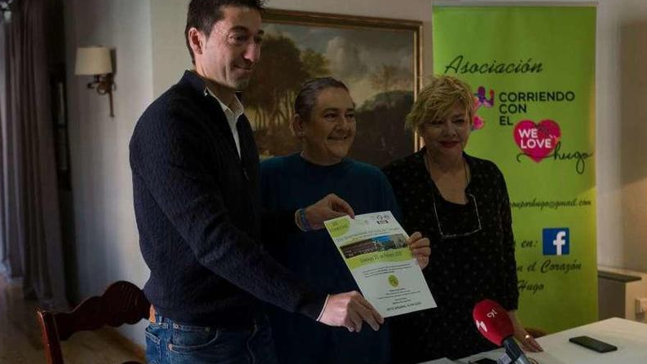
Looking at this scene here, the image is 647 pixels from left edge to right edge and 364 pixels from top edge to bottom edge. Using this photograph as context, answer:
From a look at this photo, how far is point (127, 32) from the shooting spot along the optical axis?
13.4 ft

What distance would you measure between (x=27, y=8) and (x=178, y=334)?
16.7 feet

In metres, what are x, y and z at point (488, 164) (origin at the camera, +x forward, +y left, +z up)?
(2.26, -0.54, 0.06)

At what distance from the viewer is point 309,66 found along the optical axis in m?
4.27

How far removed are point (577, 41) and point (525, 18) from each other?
27cm

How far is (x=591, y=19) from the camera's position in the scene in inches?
130

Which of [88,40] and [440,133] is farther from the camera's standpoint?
[88,40]

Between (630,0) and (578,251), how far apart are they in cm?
136

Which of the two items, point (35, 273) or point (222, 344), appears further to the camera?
point (35, 273)

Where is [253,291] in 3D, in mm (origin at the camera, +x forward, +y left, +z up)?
(1241, 124, -196)

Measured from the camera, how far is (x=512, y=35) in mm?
3345

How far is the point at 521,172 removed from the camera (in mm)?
3349

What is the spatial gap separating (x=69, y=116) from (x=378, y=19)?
8.74ft

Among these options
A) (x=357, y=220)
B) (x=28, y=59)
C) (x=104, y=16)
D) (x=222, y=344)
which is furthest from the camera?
(x=28, y=59)

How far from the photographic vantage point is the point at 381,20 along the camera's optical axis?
4.55 m

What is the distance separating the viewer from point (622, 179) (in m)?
3.68

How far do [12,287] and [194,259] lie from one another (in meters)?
6.21

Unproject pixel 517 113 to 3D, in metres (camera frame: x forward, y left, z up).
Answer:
(3.33, -0.94, 0.33)

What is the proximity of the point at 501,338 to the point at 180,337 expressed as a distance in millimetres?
620

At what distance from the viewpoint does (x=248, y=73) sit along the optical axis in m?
1.42

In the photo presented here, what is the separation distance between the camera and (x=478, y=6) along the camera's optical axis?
3336 mm

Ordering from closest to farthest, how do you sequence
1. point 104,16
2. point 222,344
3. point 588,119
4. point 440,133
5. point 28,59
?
point 222,344, point 440,133, point 588,119, point 104,16, point 28,59

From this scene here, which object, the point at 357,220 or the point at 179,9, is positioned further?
the point at 179,9
